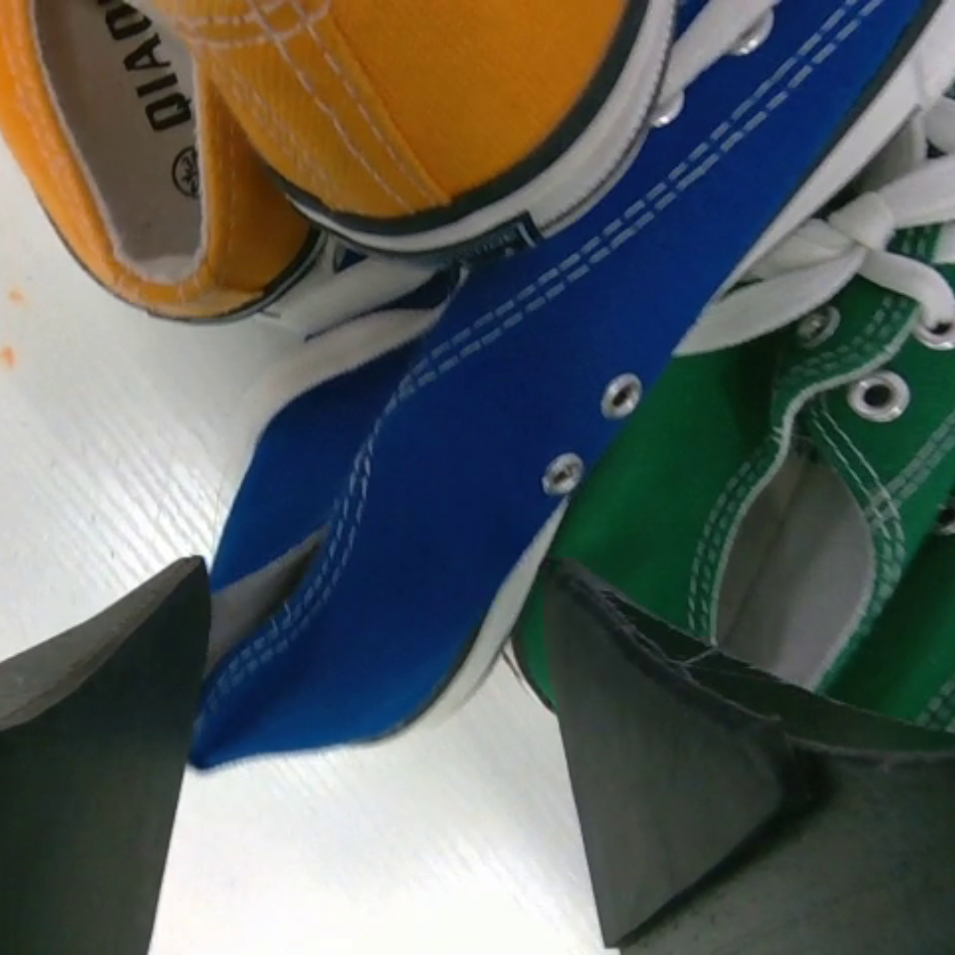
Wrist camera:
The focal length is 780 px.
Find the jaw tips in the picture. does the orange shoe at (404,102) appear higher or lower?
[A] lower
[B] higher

B

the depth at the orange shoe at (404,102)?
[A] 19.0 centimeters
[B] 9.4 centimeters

B

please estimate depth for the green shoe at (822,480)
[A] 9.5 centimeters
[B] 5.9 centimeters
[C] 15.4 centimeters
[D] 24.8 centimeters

C

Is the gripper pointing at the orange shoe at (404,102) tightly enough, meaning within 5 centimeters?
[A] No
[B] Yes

A

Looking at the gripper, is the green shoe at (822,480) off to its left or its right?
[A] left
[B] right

B

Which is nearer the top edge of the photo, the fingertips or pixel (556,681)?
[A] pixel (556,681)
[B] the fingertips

B

